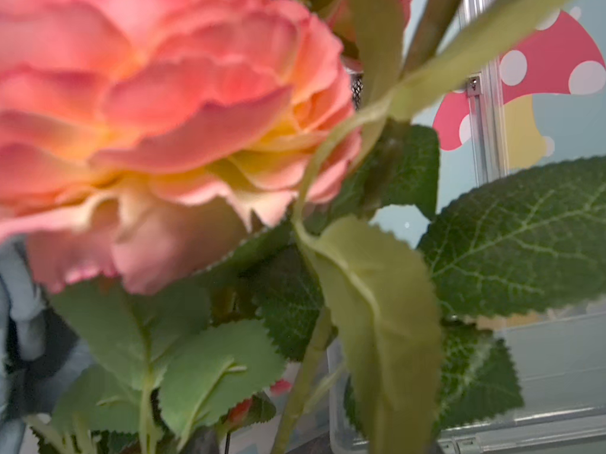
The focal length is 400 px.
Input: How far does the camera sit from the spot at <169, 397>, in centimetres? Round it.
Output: 9 centimetres
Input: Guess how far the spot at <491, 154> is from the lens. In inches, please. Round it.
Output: 26 inches
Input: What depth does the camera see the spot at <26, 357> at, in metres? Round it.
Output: 0.10 metres
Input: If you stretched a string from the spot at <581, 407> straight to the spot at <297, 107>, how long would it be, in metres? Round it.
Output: 0.38 metres
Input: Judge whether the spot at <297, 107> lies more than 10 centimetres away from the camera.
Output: No
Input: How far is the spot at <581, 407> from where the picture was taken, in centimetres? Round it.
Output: 33 centimetres
